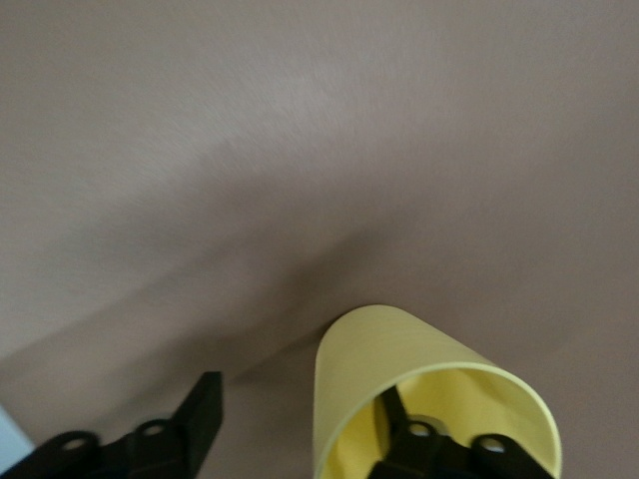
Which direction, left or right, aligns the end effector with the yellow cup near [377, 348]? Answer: Right, that's it.
